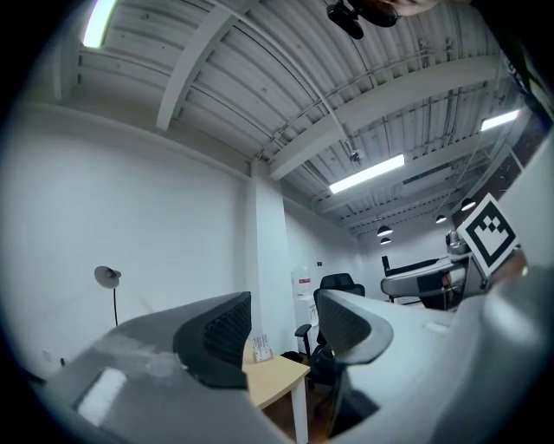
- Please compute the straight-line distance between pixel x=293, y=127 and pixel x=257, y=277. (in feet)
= 6.2
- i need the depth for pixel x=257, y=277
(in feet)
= 4.1
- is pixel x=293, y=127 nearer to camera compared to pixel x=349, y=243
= yes
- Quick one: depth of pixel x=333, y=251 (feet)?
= 11.1
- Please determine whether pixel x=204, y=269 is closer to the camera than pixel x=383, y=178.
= yes
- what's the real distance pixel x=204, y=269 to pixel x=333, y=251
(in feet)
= 10.3
